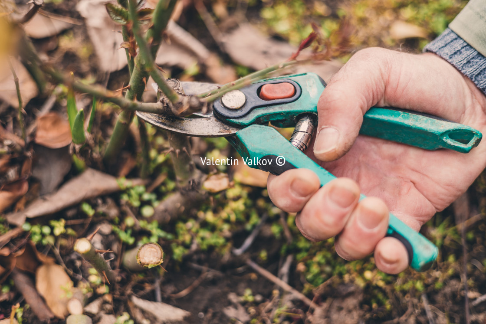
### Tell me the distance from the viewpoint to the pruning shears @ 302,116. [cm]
Roughly 23.5cm from the viewpoint.

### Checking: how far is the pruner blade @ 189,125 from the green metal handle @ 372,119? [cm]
About 11.4cm apart.

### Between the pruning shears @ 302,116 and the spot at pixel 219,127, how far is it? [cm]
Roughly 5.2cm.

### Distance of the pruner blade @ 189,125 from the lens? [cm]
The pruner blade @ 189,125 sits about 21.5cm away.

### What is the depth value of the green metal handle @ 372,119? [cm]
Somewhere near 23.9cm.

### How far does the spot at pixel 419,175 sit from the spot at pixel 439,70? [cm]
Just about 7.6cm.

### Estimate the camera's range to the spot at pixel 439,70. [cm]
27.0cm, roughly.

